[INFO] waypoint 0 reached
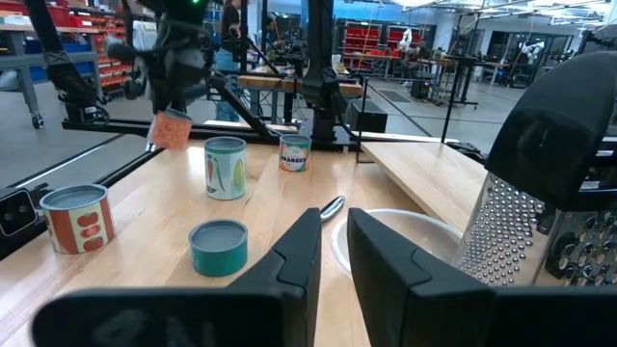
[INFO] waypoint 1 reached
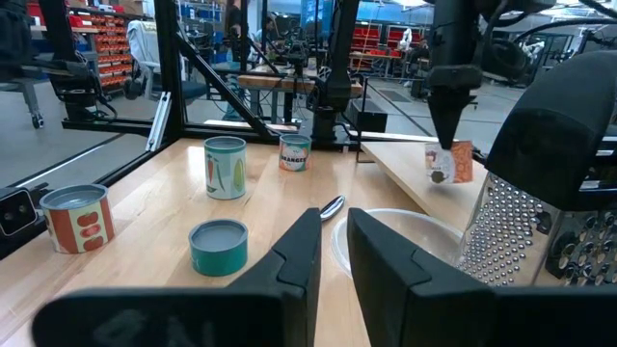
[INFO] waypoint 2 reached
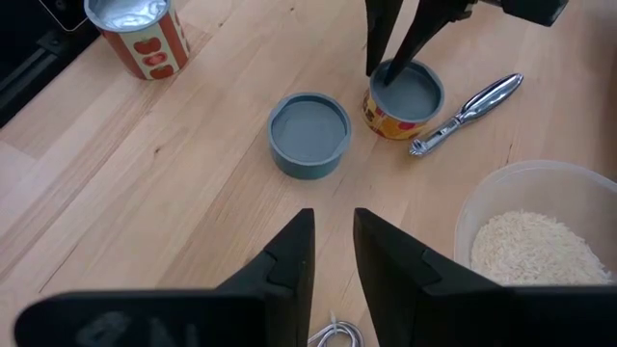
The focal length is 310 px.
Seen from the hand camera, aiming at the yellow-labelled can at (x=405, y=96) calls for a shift up.
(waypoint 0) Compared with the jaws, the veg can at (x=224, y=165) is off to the left.
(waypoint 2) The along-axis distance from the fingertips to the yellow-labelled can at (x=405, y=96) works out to 17.3 cm.
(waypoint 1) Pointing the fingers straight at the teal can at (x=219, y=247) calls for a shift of 10.8 cm left and 14.2 cm down.
